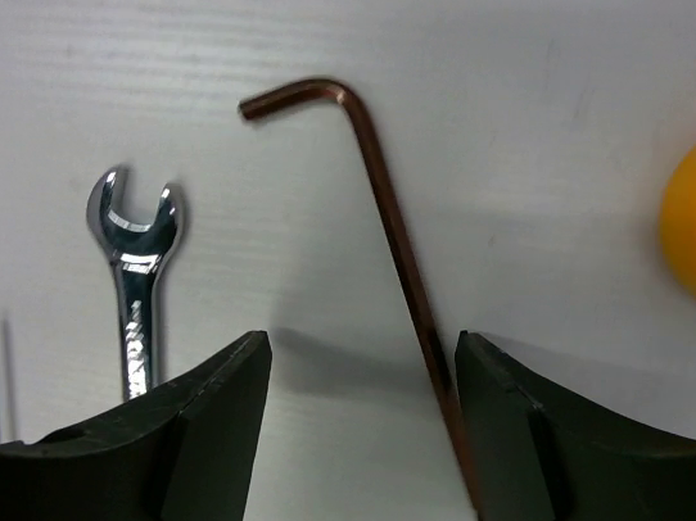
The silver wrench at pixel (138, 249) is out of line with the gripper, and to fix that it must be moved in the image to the right.
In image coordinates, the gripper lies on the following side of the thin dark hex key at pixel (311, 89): right.
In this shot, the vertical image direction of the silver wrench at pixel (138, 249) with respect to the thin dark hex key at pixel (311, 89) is down.
